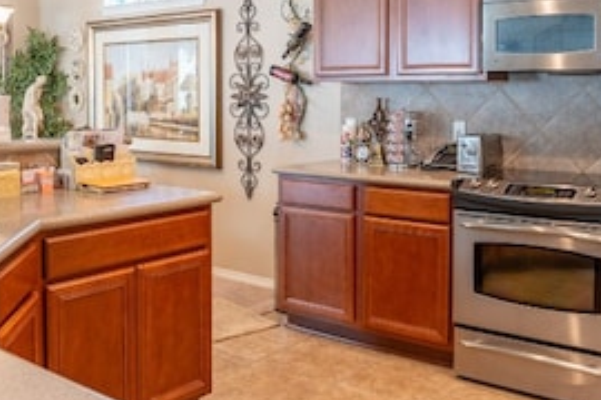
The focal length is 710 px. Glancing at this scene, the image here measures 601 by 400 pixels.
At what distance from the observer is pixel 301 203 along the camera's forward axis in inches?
155

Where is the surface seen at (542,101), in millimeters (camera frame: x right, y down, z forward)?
(1257, -523, 3662)

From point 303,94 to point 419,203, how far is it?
4.80 feet

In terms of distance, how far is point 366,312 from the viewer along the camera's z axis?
3761 millimetres

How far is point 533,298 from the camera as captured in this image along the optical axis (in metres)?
3.19

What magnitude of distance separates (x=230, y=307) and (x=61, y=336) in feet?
7.02

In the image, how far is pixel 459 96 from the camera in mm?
3939

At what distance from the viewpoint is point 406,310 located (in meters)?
3.61

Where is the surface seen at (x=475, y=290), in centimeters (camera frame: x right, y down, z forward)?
(80, 40, 334)

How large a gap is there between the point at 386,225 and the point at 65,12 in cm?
416

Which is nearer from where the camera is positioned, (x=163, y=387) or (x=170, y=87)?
(x=163, y=387)

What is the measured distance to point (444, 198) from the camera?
341 cm

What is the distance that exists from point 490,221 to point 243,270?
2372mm

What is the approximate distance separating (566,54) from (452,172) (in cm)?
85

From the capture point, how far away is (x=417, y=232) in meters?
3.52

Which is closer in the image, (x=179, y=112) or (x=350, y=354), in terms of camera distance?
(x=350, y=354)

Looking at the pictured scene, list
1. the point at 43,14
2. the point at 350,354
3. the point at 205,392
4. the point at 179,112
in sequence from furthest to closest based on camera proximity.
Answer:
the point at 43,14
the point at 179,112
the point at 350,354
the point at 205,392

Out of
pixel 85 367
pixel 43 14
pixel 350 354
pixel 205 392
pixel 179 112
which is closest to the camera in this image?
pixel 85 367

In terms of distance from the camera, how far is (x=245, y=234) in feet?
16.9

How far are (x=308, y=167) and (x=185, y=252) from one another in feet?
3.97

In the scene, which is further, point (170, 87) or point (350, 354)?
point (170, 87)

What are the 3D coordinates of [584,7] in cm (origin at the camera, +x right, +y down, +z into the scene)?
(127, -86, 309)

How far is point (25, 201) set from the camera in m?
2.83
